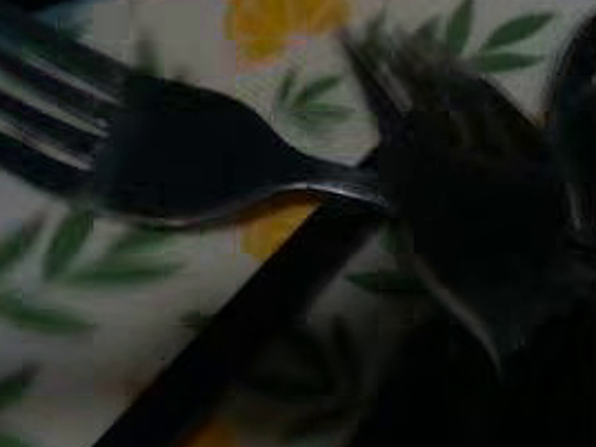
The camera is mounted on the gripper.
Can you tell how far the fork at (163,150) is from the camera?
4.9 inches

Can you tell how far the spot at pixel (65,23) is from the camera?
5.6 inches

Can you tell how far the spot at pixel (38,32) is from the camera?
5.4 inches

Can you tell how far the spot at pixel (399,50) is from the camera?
5.9 inches

